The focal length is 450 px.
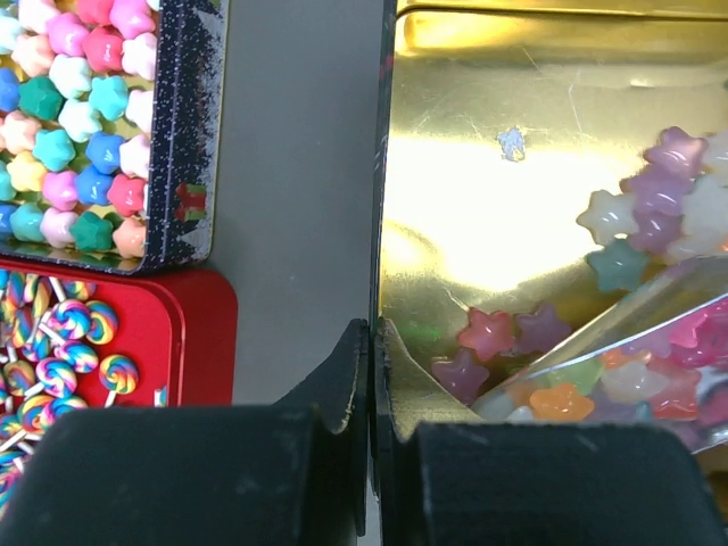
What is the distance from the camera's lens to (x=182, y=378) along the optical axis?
0.700 feet

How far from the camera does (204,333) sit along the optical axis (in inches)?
8.99

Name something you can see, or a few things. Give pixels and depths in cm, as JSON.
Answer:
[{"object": "scoop", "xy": [636, 331], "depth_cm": 18.1}]

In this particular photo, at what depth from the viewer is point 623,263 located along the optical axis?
0.603 feet

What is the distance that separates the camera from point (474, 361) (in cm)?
18.6

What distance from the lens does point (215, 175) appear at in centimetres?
25.5

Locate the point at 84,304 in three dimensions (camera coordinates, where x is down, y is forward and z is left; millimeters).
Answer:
(19, 270, 175)

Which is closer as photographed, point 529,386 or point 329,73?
point 529,386

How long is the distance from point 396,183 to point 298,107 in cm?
9.2

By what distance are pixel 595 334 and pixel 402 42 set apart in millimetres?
146

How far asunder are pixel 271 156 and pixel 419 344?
0.448 ft

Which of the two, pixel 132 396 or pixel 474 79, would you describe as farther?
pixel 132 396

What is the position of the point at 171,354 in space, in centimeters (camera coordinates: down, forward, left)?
(3.7, 20.5, 9.2)

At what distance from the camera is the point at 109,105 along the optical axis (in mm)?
242

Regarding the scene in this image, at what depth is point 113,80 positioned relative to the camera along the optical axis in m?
0.241

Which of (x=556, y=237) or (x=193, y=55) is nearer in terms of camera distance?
(x=556, y=237)

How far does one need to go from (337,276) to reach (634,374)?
0.488 feet

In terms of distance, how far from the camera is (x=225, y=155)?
25.3cm
